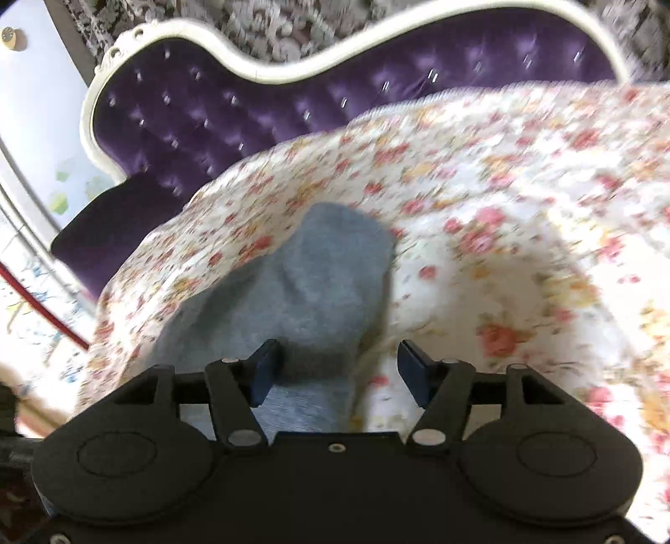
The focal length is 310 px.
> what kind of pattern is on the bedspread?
a floral print
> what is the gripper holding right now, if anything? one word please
nothing
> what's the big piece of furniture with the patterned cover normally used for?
it's normally used for sleeping or resting on.
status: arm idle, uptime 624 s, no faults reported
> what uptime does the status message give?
the uptime is 624 s.
> For this image, determine the depth of the spot at pixel (561,155). I need it in centimeters. Format: JSON
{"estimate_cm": 22.8}
